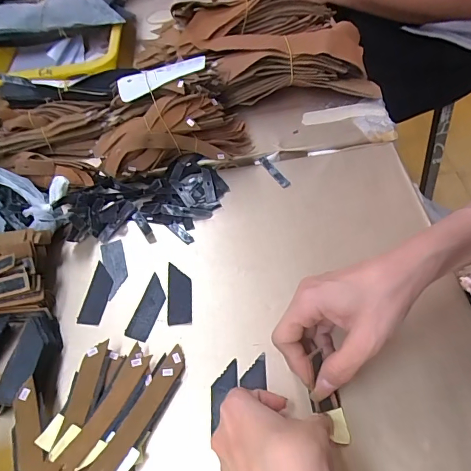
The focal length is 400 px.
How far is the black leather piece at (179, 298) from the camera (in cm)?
38.1
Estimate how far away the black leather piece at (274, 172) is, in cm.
46.3
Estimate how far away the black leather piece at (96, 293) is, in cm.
39.1
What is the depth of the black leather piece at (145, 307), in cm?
37.5
